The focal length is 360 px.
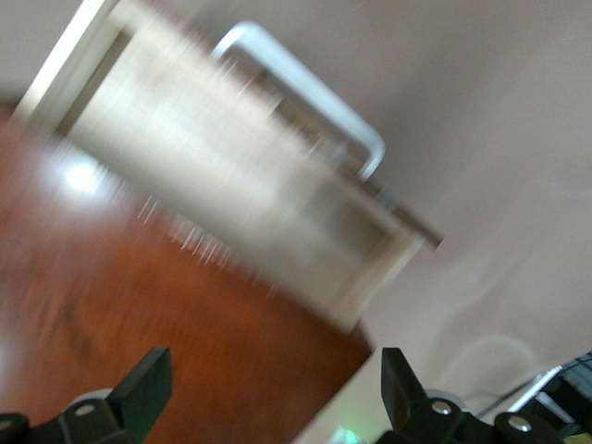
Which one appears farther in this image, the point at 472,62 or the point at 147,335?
the point at 472,62

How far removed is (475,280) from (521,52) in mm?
328

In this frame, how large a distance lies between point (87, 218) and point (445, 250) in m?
0.469

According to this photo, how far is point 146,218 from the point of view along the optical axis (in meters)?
0.249

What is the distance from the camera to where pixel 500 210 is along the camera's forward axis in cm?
53.1

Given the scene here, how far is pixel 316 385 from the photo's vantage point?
0.316 meters

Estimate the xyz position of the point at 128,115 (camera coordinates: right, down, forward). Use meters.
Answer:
(-0.163, -0.106, 0.340)

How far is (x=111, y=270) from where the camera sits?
25.6 cm

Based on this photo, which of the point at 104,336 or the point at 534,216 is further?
the point at 534,216

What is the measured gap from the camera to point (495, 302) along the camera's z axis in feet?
1.904

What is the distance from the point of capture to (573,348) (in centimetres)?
63.9

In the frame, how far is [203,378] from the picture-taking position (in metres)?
0.295

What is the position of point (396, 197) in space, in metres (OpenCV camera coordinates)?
(0.136, -0.040, 0.499)

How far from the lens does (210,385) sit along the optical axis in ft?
0.977

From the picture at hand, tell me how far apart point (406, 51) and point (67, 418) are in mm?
480

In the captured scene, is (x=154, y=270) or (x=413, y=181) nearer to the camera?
(x=154, y=270)

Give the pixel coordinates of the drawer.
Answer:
[240,185]

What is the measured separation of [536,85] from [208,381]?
0.542 metres
